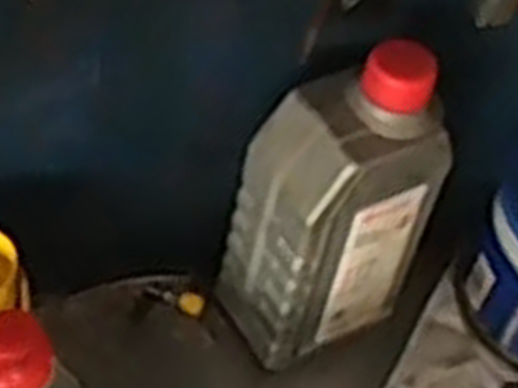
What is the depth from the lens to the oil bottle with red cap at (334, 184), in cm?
61.1
